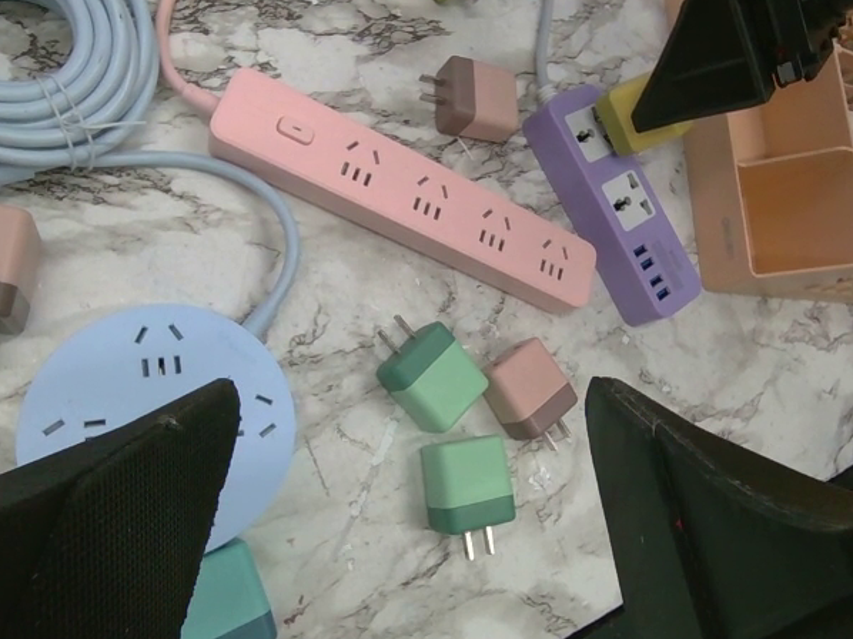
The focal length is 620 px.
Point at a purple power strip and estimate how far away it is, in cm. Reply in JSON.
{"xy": [598, 181], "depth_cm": 39.0}
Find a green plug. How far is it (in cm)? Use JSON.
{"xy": [468, 477], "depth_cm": 31.5}
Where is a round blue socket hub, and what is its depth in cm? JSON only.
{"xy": [157, 350], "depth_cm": 26.2}
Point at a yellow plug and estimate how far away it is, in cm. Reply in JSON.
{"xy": [619, 100], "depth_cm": 37.2}
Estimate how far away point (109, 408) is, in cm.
25.0
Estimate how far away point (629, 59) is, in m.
0.472
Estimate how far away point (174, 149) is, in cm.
31.0
